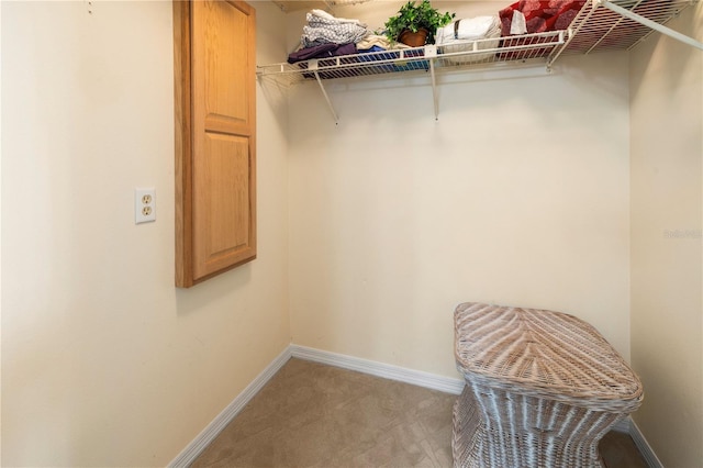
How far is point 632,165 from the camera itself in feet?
5.07

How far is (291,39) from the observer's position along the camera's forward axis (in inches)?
83.0

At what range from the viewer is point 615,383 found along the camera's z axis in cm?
110

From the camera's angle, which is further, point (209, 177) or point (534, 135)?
point (534, 135)

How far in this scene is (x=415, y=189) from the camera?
1.92m

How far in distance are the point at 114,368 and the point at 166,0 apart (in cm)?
132

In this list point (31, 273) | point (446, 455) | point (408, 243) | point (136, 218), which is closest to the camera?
point (31, 273)

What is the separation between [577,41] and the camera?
1428mm

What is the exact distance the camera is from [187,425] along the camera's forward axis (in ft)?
4.77

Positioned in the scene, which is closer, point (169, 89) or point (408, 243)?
point (169, 89)

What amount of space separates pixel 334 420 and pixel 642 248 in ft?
5.36

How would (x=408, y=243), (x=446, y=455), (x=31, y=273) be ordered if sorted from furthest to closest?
(x=408, y=243) > (x=446, y=455) > (x=31, y=273)

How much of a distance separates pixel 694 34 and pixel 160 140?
1909 mm

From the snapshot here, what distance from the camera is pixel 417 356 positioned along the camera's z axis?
2.01 meters

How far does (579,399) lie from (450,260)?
0.92 meters

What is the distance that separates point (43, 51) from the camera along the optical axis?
2.97 ft

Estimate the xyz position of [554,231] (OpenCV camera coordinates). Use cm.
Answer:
(101, -1, 170)

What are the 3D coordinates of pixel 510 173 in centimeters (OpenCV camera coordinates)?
(81, -31, 174)

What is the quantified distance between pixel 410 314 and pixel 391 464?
768mm

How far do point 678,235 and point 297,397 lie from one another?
73.3 inches

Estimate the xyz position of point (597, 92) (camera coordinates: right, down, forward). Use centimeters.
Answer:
(114, -66, 158)

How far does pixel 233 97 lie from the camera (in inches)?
59.3

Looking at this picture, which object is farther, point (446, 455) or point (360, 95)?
point (360, 95)
